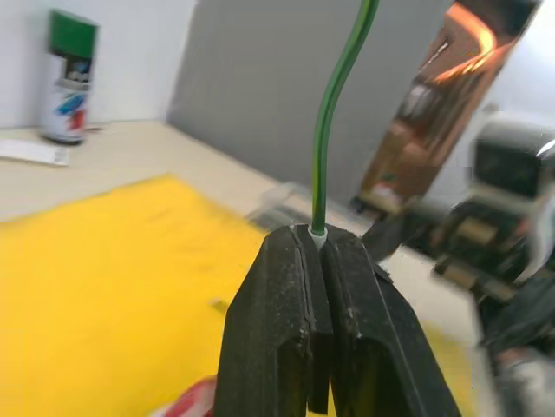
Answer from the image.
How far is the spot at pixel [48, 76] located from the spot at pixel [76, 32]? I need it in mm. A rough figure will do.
83 mm
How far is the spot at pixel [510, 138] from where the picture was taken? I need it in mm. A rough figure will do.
191 mm
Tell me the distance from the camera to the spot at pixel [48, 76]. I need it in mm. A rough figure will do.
511 mm
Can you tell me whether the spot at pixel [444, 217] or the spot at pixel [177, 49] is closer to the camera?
the spot at pixel [444, 217]
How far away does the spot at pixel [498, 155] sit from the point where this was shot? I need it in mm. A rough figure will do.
197 mm
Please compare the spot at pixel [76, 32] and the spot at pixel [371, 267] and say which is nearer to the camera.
the spot at pixel [371, 267]
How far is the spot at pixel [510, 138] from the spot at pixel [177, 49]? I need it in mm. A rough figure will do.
809 mm
